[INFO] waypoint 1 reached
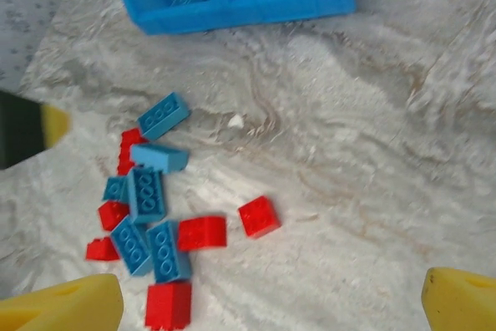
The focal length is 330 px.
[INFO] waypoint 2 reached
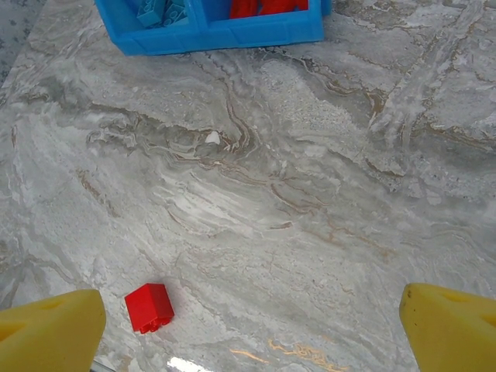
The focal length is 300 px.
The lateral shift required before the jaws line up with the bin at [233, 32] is 1.9 cm left.
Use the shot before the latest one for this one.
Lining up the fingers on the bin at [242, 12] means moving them 3.0 cm left and 6.9 cm up.
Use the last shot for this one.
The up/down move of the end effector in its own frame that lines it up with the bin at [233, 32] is 8.5 cm up.
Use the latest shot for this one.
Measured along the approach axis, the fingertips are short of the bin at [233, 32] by 35.3 cm.
